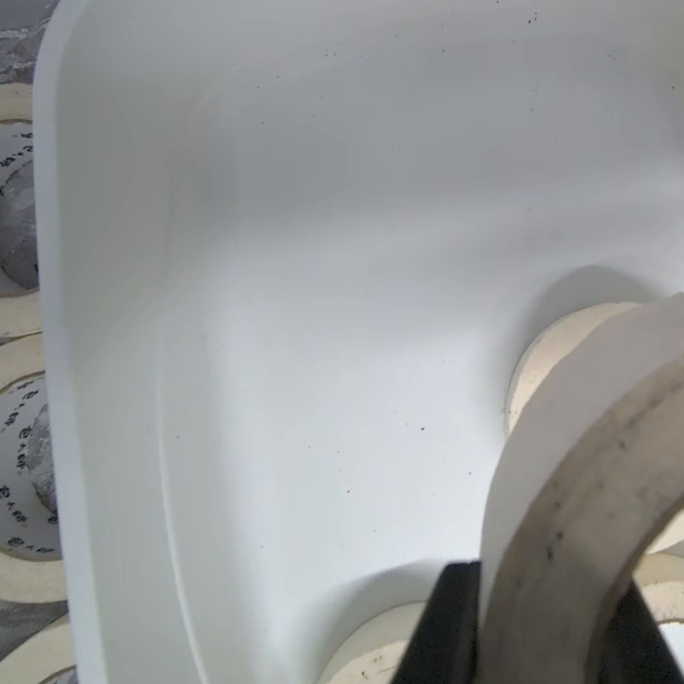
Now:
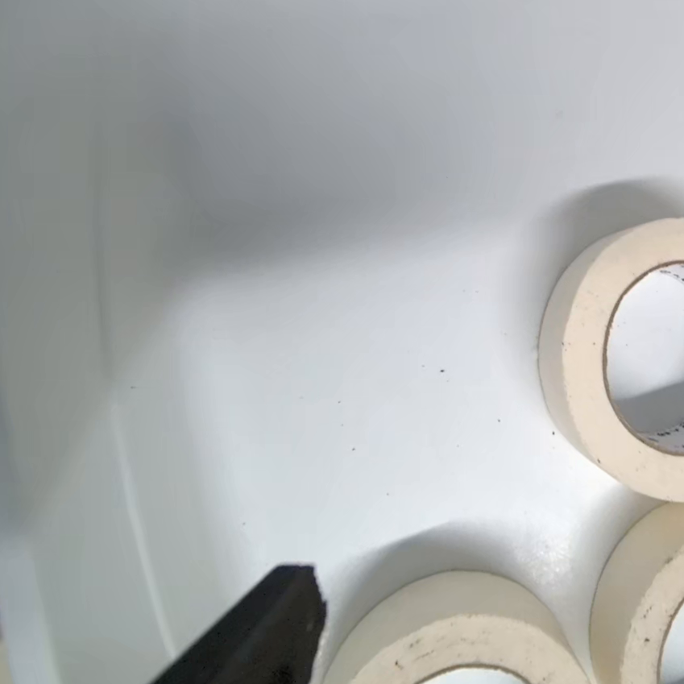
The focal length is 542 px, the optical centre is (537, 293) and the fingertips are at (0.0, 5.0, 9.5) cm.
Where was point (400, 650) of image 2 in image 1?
[365, 663]
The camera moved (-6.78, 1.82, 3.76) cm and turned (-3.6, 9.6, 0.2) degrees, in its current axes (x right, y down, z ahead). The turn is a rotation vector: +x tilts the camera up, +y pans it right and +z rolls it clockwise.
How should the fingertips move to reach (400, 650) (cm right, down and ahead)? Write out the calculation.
Match in image 1: (365, 663)
Lens distortion: small
Corrected for the turn = (365, 663) rotated by (3.6, -9.6, -0.2) degrees = (269, 639)
Shift in x = 269 - 400 = -131 px
Pixels from centre = 269 - 537 = -268 px
Depth = (focal length * move right - pixels from centre * move ahead) / shift = (542 * (-6.78) - (-268) * 3.76) / (-131) = (-3674.76 - (-1007.68)) / (-131) = -2667.08 / (-131) = 20.4 cm
Right of the camera ≈ -5.2 cm
Down from the camera ≈ 12.7 cm
Offset = (right, down, depth) - fingertips = (-5.2, 12.7, 20.4) - (0.0, 5.0, 9.5) = (-5.2, 7.7, 10.9) cm
If I closed now, would that point be between the fingertips? no
